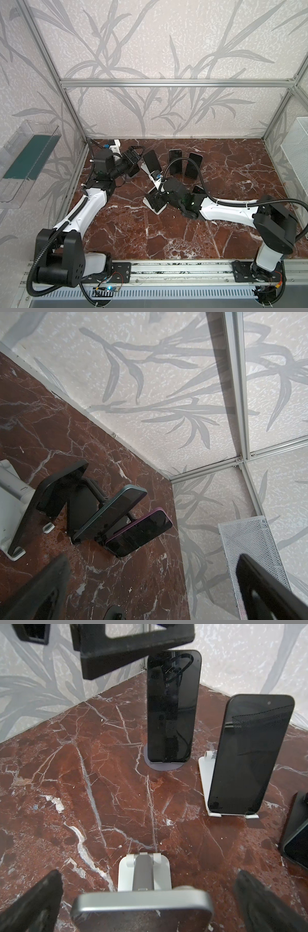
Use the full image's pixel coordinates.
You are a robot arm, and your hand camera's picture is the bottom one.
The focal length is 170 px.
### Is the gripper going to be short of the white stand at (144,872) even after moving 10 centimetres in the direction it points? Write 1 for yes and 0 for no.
0

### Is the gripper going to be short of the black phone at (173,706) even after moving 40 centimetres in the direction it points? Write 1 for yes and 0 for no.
0

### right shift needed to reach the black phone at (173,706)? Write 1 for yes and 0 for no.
1

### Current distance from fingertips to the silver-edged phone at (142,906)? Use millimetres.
~16 millimetres

